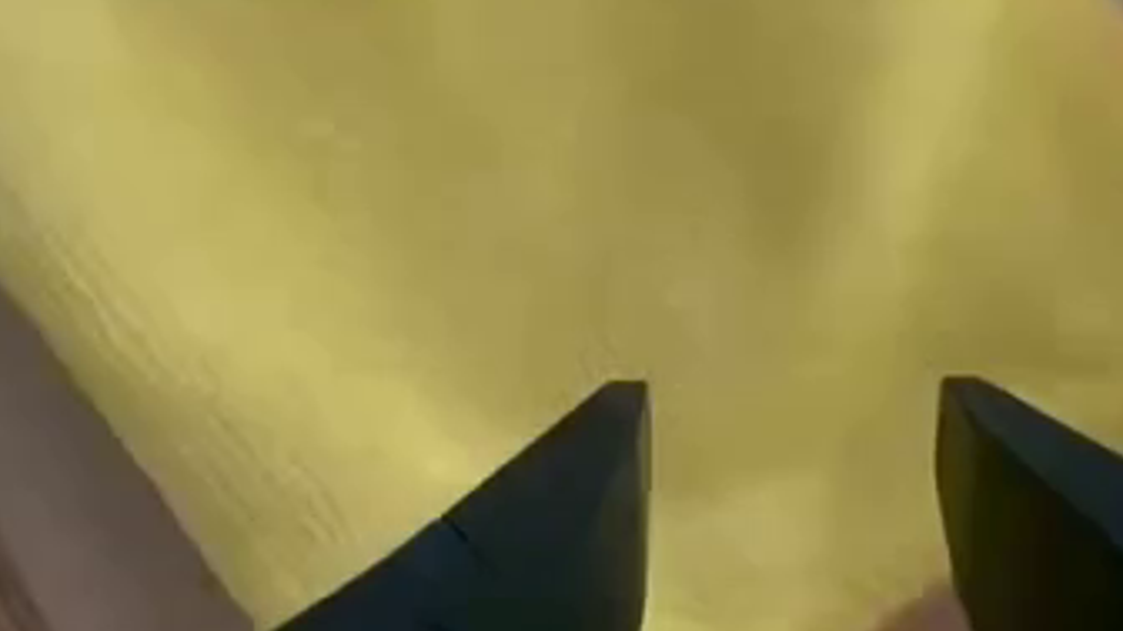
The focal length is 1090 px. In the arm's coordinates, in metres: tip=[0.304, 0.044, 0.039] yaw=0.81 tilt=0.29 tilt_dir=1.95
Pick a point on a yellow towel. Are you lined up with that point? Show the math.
Yellow towel: at (469, 15)
Where the gripper would land: (730, 335)
Offset right in the picture ≈ -0.036 m
Offset up in the picture ≈ 0.045 m
Picture right, in the arm's axes = (cos(yaw), sin(yaw)) = (cos(0.81), sin(0.81)) = (0.689, 0.724)
Picture up, in the arm's axes = (-sin(yaw), cos(yaw)) = (-0.724, 0.689)
Move = offset right * picture right + offset up * picture up = -0.036 * (0.689, 0.724) + 0.045 * (-0.724, 0.689) = (-0.057, 0.005) m
New position = tip + move = (0.304, 0.044) + (-0.057, 0.005) = (0.247, 0.049) m
Length of the move = sqrt((-0.057)^2 + 0.005^2) = 0.057 m
Lined up (within 0.02 m)? 0.057 >= 0.02, so no
